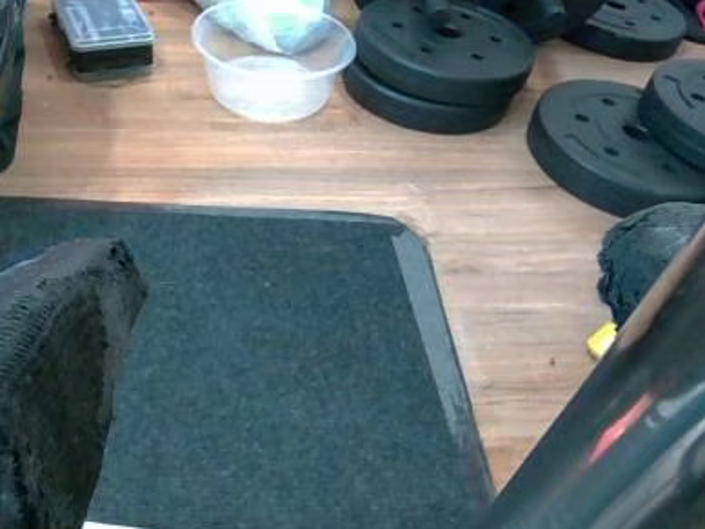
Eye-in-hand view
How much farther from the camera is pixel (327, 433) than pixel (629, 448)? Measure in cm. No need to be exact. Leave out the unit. 41
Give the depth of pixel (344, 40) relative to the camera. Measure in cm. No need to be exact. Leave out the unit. 77
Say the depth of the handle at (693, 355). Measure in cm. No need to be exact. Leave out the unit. 7
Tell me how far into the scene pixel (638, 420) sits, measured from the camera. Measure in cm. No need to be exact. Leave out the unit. 8
